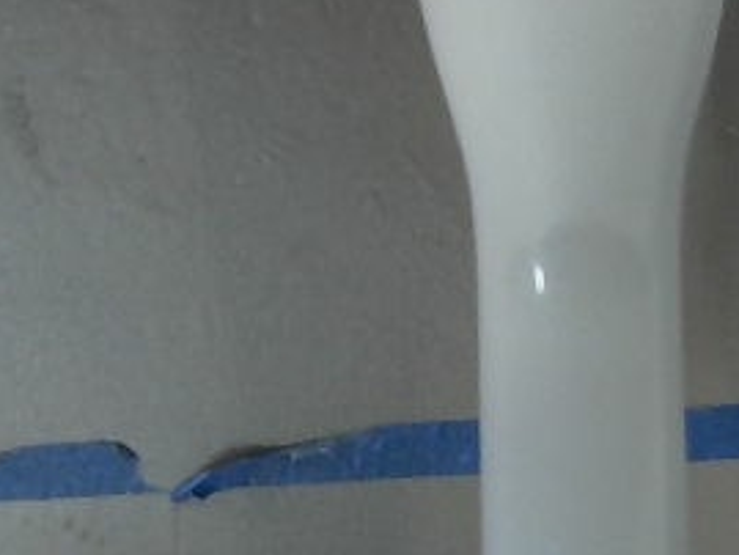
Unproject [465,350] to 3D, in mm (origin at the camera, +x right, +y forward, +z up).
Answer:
(15, 205, -12)

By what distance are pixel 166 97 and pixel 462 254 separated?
0.051 m

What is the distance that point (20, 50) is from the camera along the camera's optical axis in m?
0.199

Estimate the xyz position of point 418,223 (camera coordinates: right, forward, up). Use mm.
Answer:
(8, 199, 8)

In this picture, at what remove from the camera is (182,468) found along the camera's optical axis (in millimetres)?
219

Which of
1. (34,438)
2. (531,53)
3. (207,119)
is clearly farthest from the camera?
(34,438)

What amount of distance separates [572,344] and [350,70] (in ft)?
0.236

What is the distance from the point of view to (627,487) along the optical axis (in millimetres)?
136

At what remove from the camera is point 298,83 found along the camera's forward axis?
0.638 feet

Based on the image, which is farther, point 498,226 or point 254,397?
point 254,397

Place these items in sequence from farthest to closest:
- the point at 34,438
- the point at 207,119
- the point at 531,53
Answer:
the point at 34,438 > the point at 207,119 > the point at 531,53

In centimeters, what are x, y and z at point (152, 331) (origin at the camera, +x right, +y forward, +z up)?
(-3.4, 21.1, -0.8)

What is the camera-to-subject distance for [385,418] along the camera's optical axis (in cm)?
21.1

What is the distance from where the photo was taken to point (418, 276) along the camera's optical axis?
7.95 inches

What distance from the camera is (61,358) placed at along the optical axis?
0.706 ft

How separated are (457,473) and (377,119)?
0.061 meters

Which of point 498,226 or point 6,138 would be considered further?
point 6,138

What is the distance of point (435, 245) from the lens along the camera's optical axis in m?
0.200

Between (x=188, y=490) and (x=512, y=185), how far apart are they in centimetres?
10.3

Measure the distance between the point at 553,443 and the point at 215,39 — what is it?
0.289 ft

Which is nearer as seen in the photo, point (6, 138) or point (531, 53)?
point (531, 53)

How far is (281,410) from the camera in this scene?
0.213 metres

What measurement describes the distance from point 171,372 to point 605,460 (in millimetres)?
96
